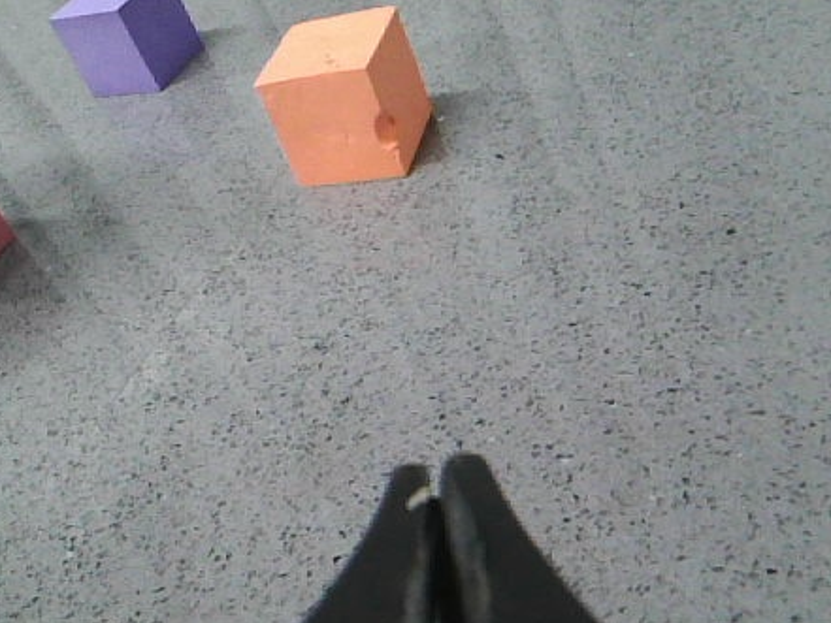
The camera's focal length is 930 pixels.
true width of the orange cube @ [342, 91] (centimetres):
7.9
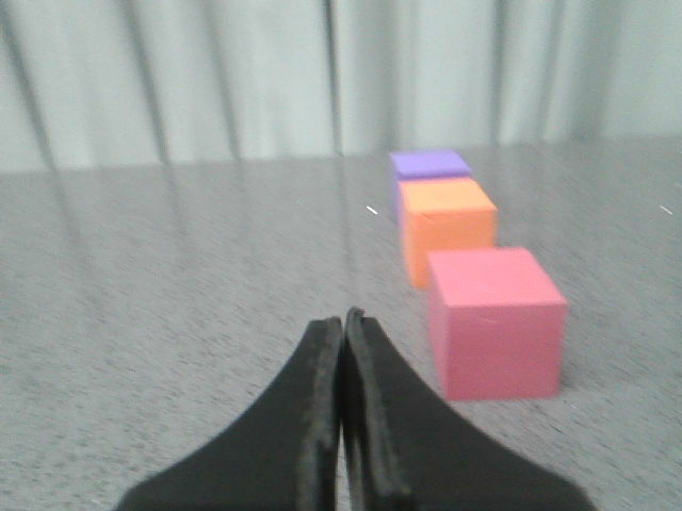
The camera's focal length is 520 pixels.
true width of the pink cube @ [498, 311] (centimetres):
7.5
